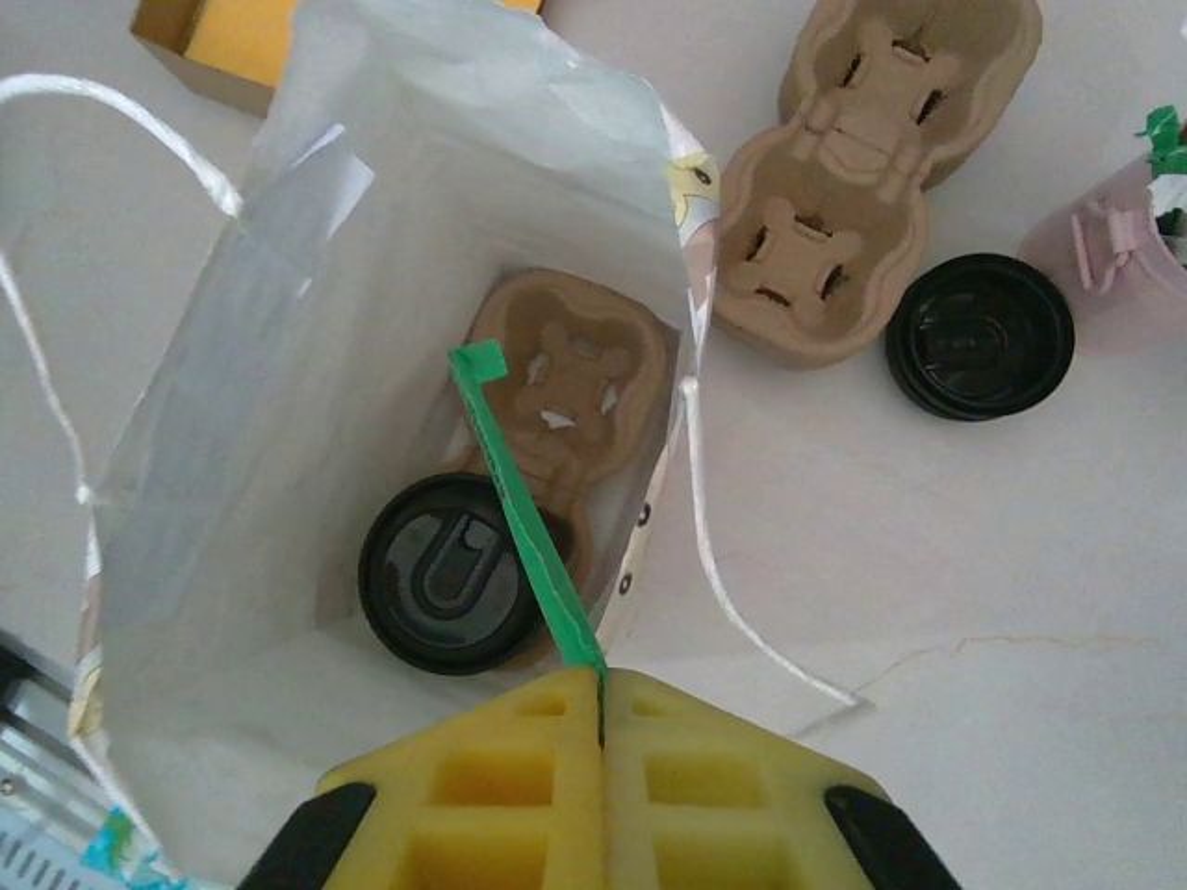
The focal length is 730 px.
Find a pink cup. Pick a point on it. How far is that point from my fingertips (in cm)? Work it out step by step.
Where the fingertips would meet: pixel (600, 705), depth: about 9.4 cm
Pink cup: pixel (1098, 249), depth: about 34.8 cm
Forward = object depth - fingertip depth = 34.8 - 9.4 = 25.4 cm
Right of the fingertips: about 24.4 cm
Down from the fingertips: about -12.8 cm
Straight-line distance = sqrt(forward^2 + right^2 + down^2) = sqrt(25.4^2 + 24.4^2 + (-12.8)^2) = 37.5 cm
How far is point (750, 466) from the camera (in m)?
0.431
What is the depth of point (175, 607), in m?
0.216
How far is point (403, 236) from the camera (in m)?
0.281
